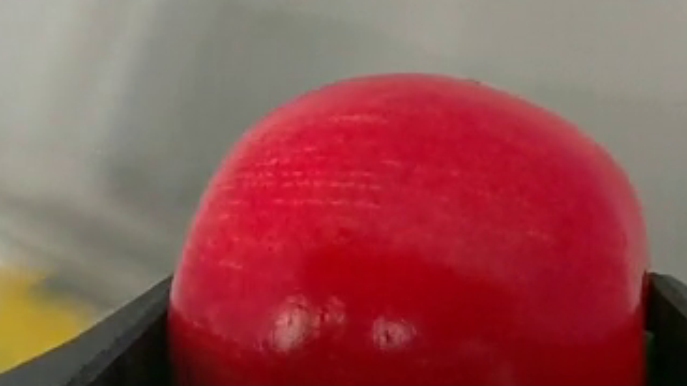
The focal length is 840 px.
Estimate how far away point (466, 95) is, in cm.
12.3
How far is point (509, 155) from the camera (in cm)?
11.3
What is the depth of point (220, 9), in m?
0.449
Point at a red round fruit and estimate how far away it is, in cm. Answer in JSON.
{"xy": [406, 316], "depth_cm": 10.1}
